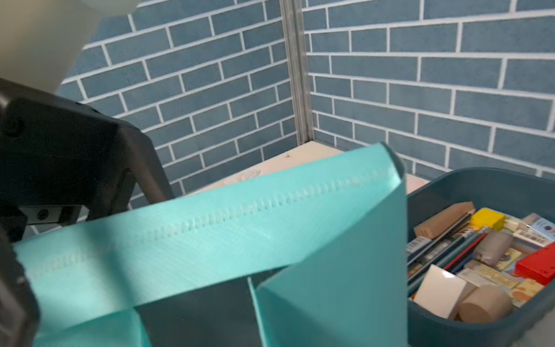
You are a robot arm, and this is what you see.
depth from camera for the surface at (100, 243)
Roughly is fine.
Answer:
I'd estimate 9 centimeters.
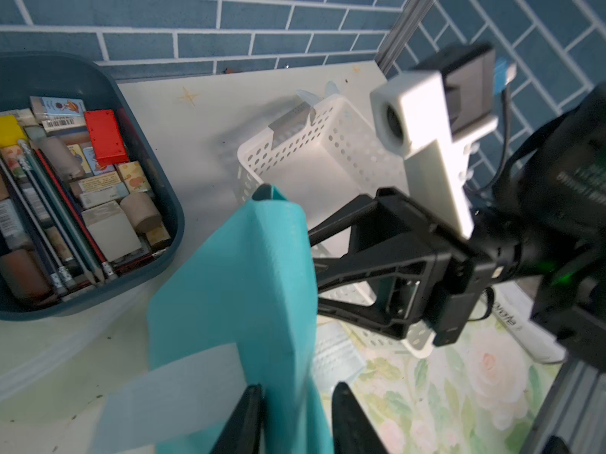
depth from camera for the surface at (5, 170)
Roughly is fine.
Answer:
I'd estimate 24 centimeters.
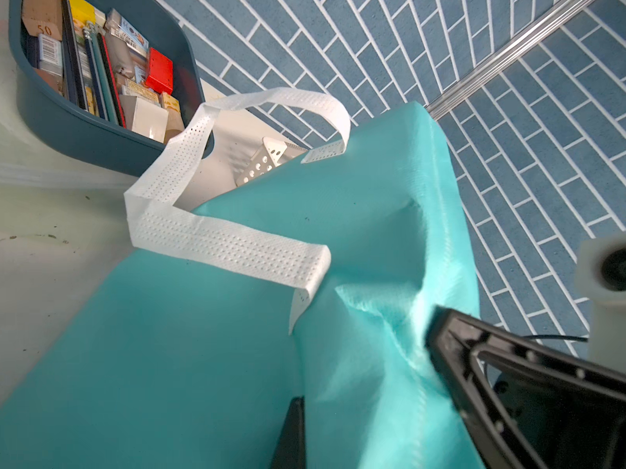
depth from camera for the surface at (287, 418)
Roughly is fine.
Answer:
I'd estimate 8 centimeters.
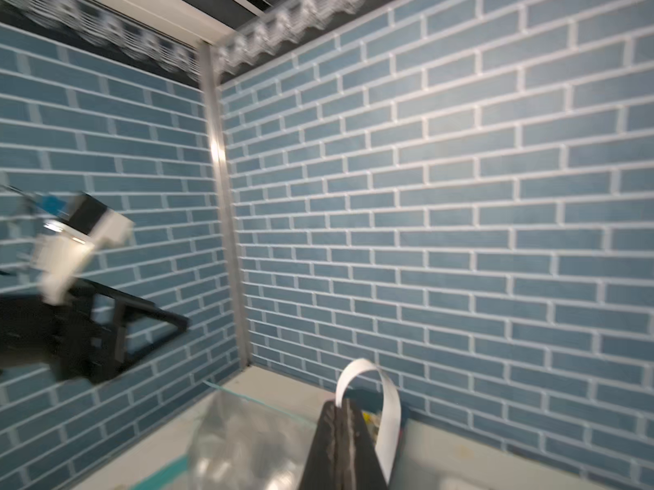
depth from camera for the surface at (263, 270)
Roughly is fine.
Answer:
I'd estimate 89 centimeters.
